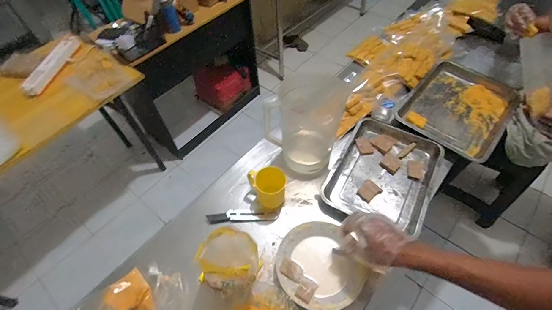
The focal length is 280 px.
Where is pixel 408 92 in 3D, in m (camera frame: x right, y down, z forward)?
(0.453, -0.213, 0.973)

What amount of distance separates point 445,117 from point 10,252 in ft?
7.184

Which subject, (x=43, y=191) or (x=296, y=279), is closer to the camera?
(x=296, y=279)

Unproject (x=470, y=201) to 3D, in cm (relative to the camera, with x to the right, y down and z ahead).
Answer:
(105.4, 25.3, 154.5)

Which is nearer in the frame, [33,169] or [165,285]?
[165,285]

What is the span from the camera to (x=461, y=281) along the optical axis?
45.9 cm

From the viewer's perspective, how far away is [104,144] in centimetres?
188.3

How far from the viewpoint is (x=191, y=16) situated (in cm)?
147.7

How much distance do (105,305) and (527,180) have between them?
175.5 centimetres

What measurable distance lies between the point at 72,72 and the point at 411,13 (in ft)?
4.865

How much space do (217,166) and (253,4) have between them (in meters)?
1.259

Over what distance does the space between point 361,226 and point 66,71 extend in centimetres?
139.0

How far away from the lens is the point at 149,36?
1320 mm

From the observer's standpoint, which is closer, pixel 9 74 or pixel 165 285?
pixel 165 285

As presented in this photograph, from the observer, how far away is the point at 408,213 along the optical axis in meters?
0.750

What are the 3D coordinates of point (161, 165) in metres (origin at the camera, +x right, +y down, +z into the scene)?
(-0.730, 0.069, 1.812)

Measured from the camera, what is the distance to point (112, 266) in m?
1.901

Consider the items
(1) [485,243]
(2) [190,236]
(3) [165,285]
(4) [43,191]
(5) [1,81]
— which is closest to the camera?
(3) [165,285]

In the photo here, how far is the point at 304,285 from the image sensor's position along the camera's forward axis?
2.036ft

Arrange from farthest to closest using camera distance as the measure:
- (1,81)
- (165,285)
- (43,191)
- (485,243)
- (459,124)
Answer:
(43,191) → (485,243) → (1,81) → (459,124) → (165,285)

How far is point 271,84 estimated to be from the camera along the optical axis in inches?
90.01

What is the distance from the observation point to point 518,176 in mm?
1376

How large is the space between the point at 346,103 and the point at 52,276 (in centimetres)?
191.9
